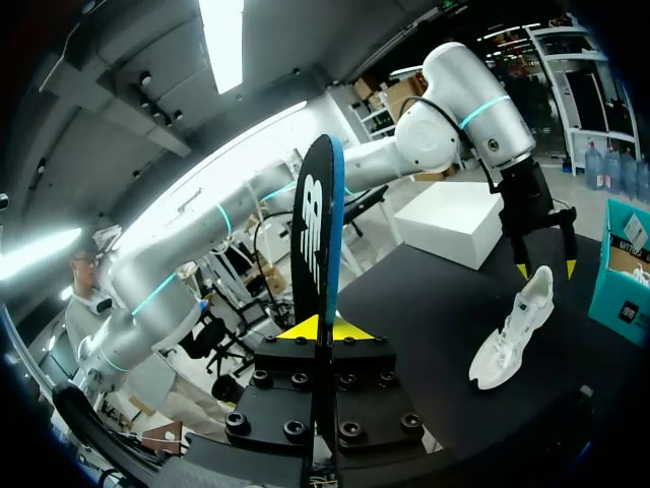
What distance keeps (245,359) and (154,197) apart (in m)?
4.30

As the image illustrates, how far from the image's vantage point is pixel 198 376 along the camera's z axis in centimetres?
201.5

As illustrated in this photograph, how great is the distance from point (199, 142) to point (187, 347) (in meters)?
4.16

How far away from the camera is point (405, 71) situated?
11.215 feet

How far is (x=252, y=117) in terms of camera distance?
4064 millimetres

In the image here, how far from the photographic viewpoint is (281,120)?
14.024 feet

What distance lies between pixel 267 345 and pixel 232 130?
16.673ft

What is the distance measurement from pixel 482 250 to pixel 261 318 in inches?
71.15

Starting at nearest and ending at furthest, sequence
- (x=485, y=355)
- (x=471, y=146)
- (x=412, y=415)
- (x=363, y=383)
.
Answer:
(x=412, y=415), (x=363, y=383), (x=471, y=146), (x=485, y=355)

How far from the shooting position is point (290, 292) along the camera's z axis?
2591 mm

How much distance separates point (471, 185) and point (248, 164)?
14.768 feet

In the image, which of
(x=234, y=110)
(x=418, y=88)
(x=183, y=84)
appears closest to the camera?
(x=183, y=84)

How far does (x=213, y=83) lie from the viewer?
8.394 ft

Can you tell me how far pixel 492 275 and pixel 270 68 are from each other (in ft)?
15.54

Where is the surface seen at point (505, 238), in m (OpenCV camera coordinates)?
(0.608, -0.005, 0.547)

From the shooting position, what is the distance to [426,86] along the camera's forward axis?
7.992 ft

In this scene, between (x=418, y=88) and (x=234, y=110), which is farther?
(x=234, y=110)

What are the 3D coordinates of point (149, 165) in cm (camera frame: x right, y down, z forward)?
(-403.1, -170.0, 344.1)

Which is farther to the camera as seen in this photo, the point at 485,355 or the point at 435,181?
the point at 435,181

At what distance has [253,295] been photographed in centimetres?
236.6

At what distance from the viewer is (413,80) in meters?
2.46

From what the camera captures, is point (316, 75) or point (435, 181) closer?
point (435, 181)

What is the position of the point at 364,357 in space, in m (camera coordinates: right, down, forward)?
(0.014, 0.045, 0.073)
